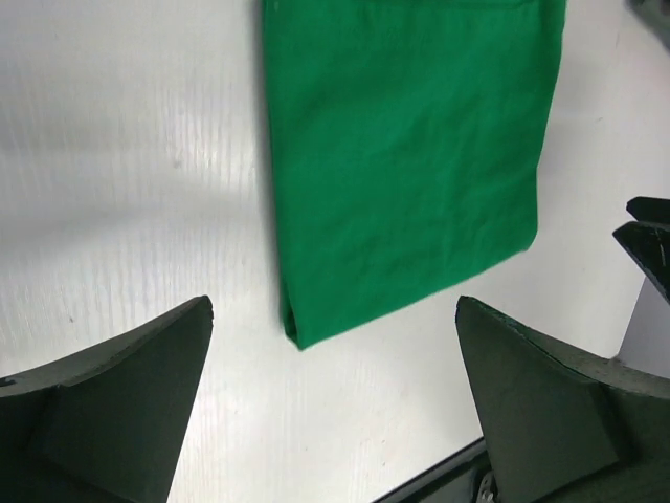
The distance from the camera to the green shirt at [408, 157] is 9.6 inches.
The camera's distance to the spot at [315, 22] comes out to 7.5 inches.
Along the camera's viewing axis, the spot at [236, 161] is 7.8 inches out.
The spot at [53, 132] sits 6.1 inches from the camera.
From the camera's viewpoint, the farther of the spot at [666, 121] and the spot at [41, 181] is the spot at [666, 121].
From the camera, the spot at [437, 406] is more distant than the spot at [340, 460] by 2.2 inches.
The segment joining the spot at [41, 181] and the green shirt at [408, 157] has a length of 7.2 inches.
